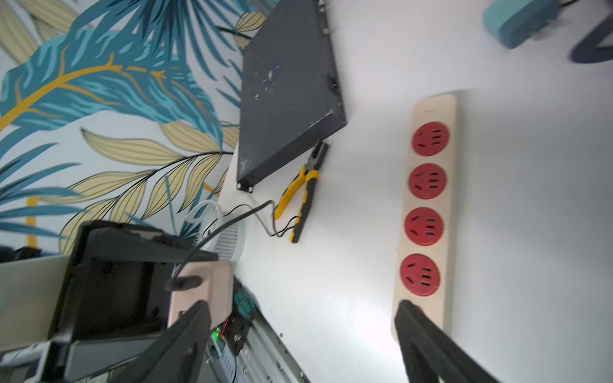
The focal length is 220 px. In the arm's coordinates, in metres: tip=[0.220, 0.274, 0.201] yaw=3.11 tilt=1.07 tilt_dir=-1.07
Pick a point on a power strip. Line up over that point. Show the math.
Power strip: at (422, 265)
Where the gripper would land: (418, 297)
Error right in the image: about 0.008 m
Error up in the image: about 0.027 m
Image right, in the arm's axes = (cos(yaw), sin(yaw)) = (cos(3.11), sin(3.11)) = (-1.000, 0.032)
Image up, in the arm's axes = (-sin(yaw), cos(yaw)) = (-0.032, -1.000)
Move = error right * image right + error up * image up = 0.008 * (-1.000, 0.032) + 0.027 * (-0.032, -1.000) = (-0.009, -0.027) m
Goal = tip + move = (0.220, 0.274) + (-0.009, -0.027) = (0.211, 0.247) m
Length of the move = sqrt((-0.009)^2 + (-0.027)^2) = 0.028 m
Lined up already (within 0.02 m)? 0.028 >= 0.02, so no
